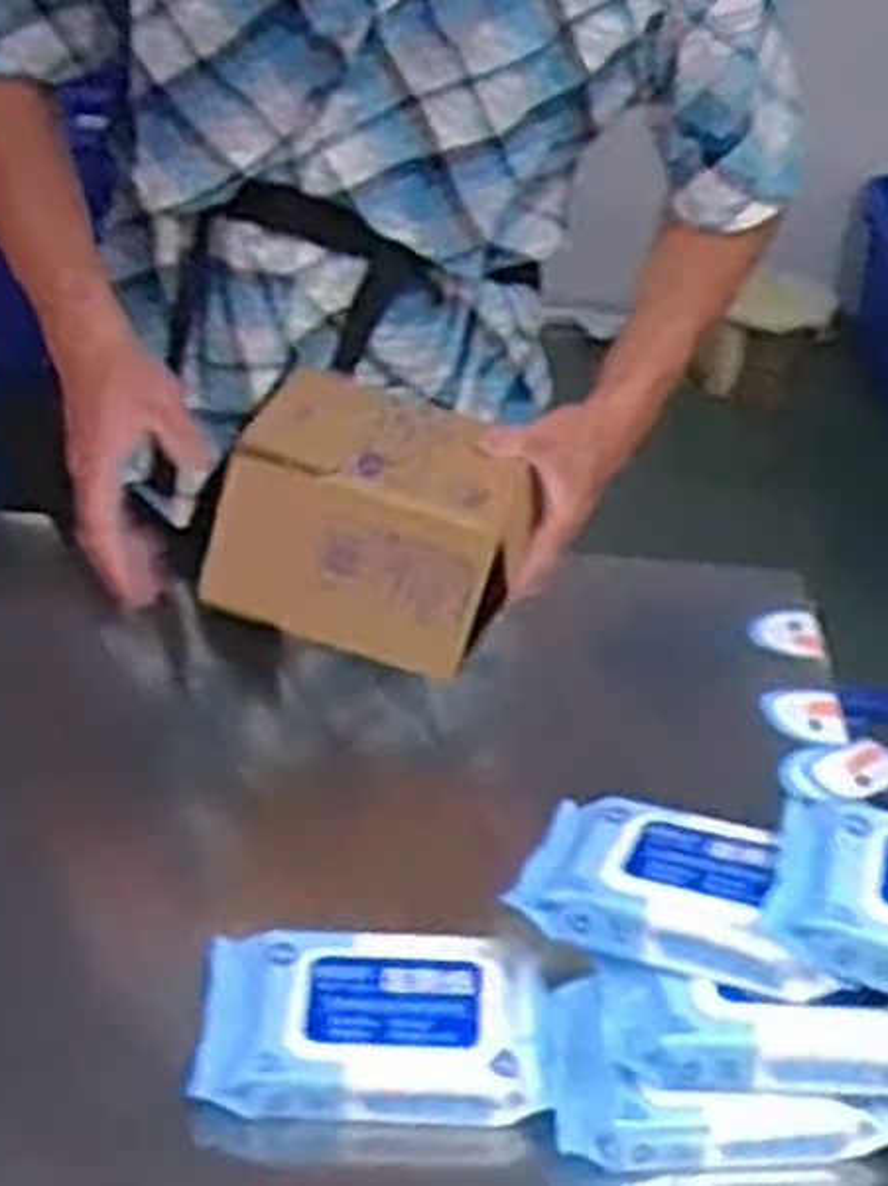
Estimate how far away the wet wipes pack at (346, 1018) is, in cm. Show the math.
Edge pixels: (201, 1022), (543, 1034)
True size ≈ 18.3 cm
Apparent size = √((543 - 201)² + (1034 - 1022)²) = 342 px
Focal length ≈ 1560 px
Distance from the camera = focal length · true size / apparent size = 1560 · 18.3 / 342 = 83.5 cm
